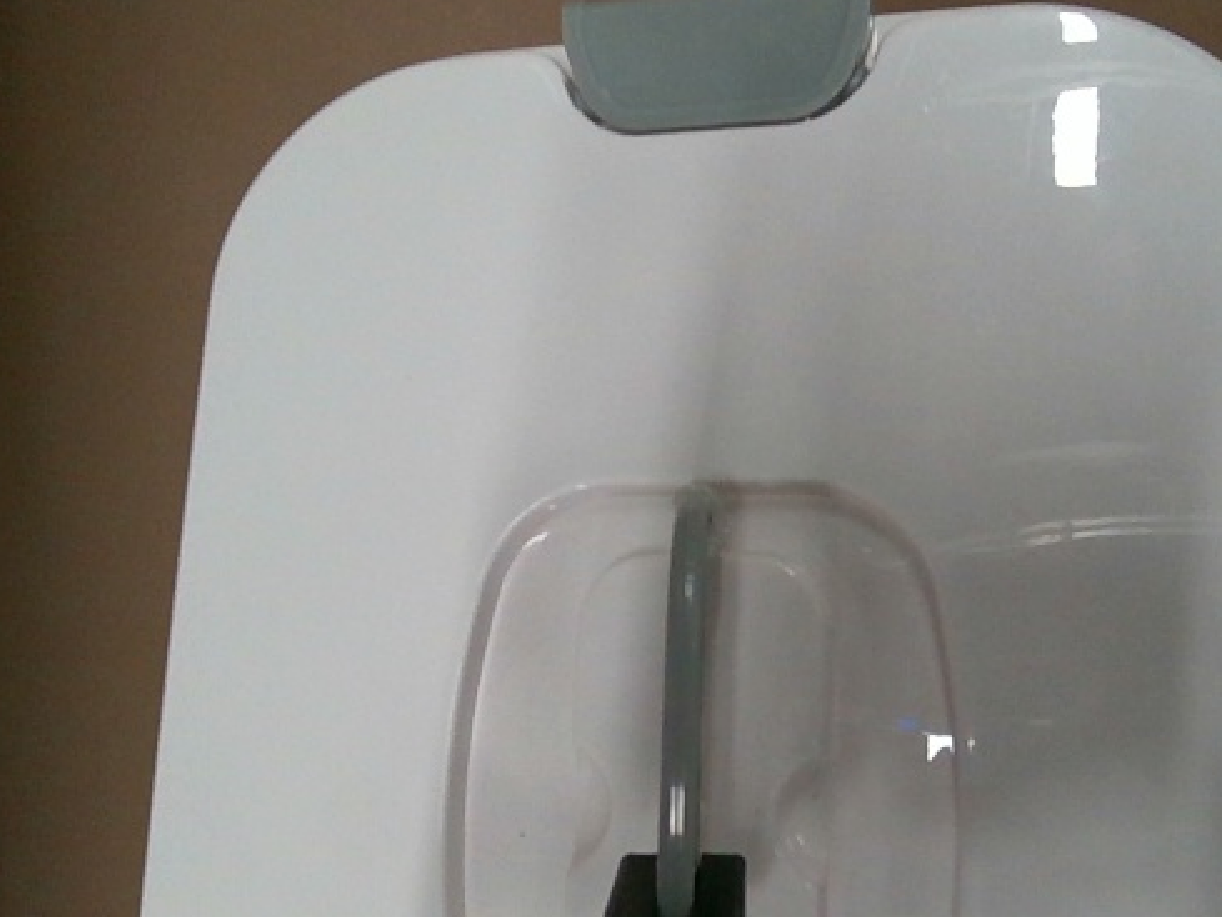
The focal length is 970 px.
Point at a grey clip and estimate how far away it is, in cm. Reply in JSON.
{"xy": [745, 56], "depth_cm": 21.8}
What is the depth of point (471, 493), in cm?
23.0
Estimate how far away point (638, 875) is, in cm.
15.1
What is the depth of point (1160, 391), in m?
0.206
